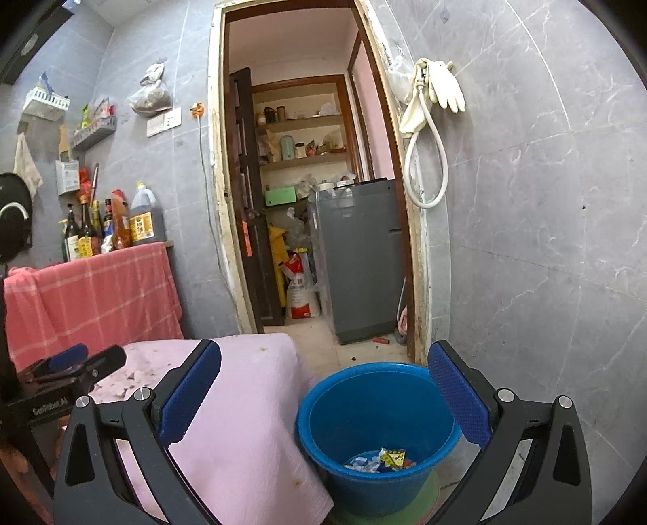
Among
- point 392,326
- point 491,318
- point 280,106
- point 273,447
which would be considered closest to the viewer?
point 273,447

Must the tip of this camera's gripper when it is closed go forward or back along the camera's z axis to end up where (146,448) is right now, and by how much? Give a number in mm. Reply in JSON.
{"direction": "back", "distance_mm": 90}

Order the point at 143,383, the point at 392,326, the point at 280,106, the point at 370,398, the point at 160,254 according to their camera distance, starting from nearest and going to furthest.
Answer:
1. the point at 143,383
2. the point at 370,398
3. the point at 160,254
4. the point at 392,326
5. the point at 280,106

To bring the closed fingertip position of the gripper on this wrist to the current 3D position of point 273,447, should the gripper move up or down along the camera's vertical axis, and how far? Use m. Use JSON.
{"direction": "down", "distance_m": 0.164}

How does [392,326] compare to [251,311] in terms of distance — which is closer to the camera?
[251,311]

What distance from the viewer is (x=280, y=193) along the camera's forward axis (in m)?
1.915

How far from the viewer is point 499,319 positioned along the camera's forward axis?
2.018 feet

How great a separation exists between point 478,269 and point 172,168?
1175mm

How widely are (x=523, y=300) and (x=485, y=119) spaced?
51.6 centimetres

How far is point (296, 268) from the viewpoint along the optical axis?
1.819m

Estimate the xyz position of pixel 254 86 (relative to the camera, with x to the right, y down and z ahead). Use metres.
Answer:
(-0.618, -1.695, 1.775)

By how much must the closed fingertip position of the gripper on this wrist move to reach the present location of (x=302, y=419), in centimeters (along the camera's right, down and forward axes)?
(-3.0, 19.7, 20.7)

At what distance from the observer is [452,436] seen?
0.258 m

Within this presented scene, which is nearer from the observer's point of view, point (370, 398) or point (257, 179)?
point (370, 398)

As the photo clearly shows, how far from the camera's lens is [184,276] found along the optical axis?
2.844 ft

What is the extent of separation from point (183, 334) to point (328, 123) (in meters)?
2.065

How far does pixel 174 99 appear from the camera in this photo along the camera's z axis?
0.719 meters

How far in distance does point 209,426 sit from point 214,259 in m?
0.721

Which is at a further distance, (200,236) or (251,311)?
(251,311)

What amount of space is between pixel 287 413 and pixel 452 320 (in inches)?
34.01

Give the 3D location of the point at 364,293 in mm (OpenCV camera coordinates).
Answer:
(231, 127, 1321)

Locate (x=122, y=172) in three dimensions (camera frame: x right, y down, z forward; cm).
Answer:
(-86.3, -42.4, 75.9)

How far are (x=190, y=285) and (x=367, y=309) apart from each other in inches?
35.82

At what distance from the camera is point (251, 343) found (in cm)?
45.7

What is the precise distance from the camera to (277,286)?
1838 millimetres

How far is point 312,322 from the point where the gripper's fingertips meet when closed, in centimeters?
166.9

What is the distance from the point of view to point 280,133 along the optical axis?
2027 mm
